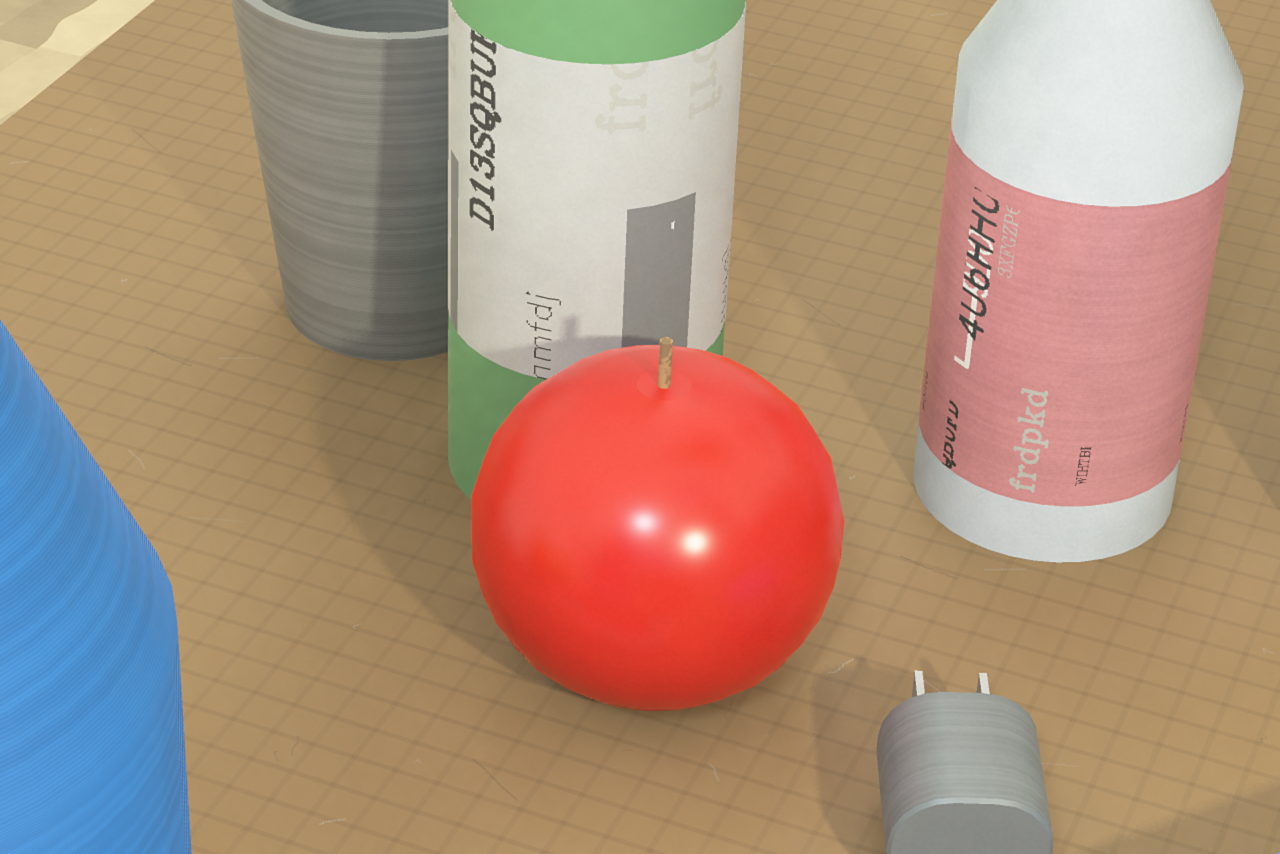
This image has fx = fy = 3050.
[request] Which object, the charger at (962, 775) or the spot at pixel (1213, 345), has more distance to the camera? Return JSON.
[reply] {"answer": "spot at pixel (1213, 345)"}
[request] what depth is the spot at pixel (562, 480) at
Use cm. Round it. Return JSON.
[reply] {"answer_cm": 57}
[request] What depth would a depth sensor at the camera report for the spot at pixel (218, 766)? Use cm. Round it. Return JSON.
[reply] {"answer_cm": 59}
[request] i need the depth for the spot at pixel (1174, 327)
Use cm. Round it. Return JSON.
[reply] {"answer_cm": 63}
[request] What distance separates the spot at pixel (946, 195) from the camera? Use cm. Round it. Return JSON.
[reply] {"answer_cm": 64}
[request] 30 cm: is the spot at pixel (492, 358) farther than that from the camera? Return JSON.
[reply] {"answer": true}
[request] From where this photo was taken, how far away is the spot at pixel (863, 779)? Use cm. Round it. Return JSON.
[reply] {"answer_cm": 60}
